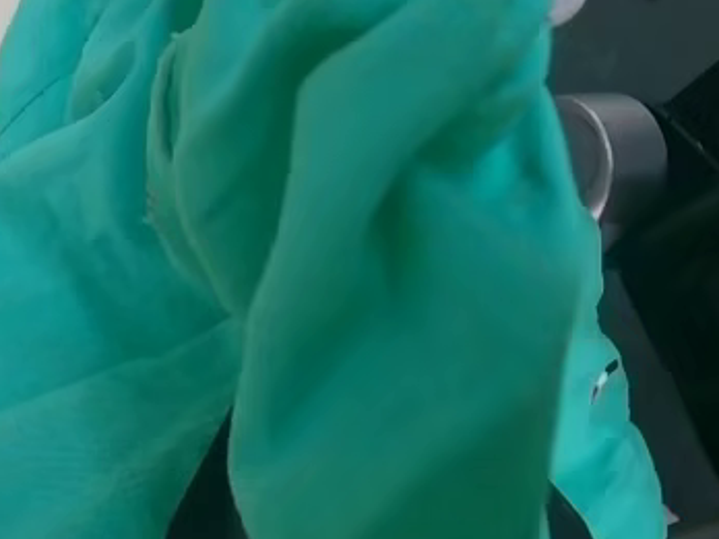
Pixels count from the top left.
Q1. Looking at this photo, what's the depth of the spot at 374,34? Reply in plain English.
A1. Depth: 0.063 m.

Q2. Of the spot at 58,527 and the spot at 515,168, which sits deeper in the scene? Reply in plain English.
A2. The farther one is the spot at 58,527.

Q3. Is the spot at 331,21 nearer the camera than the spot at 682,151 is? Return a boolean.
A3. True

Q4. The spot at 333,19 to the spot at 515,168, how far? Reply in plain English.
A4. Roughly 0.018 m.

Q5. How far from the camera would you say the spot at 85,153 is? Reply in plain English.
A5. Approximately 0.115 m.

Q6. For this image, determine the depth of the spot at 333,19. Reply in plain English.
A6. Estimated at 0.065 m.

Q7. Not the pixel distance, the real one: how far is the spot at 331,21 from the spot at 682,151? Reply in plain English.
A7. It's about 0.403 m.

